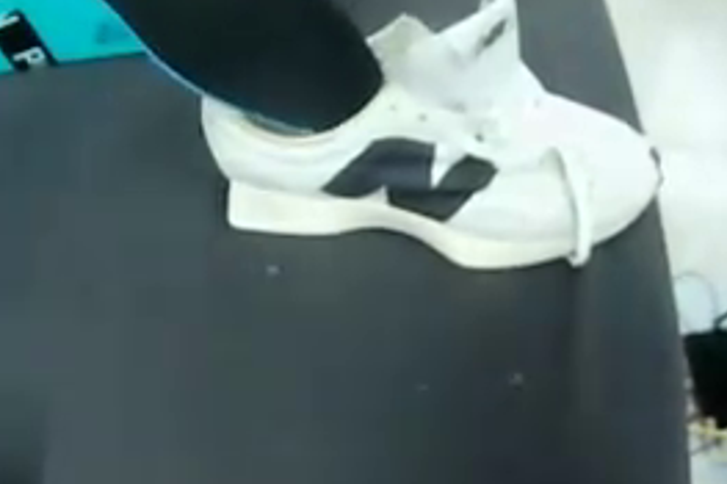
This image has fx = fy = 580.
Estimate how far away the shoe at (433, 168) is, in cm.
35.2
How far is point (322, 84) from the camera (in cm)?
29.5
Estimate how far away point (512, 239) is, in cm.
35.3
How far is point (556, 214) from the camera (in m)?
0.338
